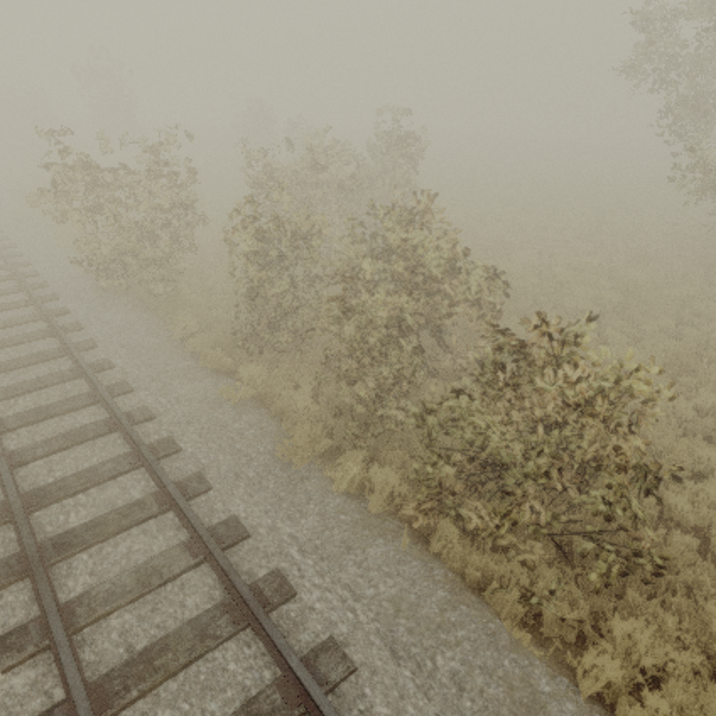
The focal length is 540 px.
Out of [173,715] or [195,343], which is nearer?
[173,715]

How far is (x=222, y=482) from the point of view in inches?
309

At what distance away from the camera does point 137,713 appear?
5.32m

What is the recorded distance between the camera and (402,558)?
6.92 meters

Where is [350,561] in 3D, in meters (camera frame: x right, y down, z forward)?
(-0.05, 2.36, 6.85)

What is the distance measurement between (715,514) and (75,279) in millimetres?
15328

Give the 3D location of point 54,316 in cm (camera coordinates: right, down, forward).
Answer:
(-667, -102, 1251)

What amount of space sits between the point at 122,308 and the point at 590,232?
17.0 metres

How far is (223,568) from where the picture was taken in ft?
20.7

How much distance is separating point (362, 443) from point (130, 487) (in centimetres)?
332

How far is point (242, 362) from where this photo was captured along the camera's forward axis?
38.5 feet

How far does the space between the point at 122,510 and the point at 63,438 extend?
2064 millimetres

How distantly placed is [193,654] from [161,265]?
9.70 m

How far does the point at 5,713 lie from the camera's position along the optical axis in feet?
17.6

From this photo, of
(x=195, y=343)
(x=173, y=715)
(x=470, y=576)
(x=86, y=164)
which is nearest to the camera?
(x=173, y=715)

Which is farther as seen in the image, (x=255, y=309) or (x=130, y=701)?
(x=255, y=309)

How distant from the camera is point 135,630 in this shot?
599 centimetres

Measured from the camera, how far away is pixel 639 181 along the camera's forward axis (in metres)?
30.8

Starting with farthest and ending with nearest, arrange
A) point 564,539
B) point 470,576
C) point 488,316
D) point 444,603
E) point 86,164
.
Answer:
point 86,164 → point 488,316 → point 564,539 → point 470,576 → point 444,603

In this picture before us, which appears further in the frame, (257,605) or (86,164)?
(86,164)

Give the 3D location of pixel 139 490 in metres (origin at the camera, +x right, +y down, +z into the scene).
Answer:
(-2.86, 1.69, 7.73)

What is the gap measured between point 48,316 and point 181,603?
8.21 m
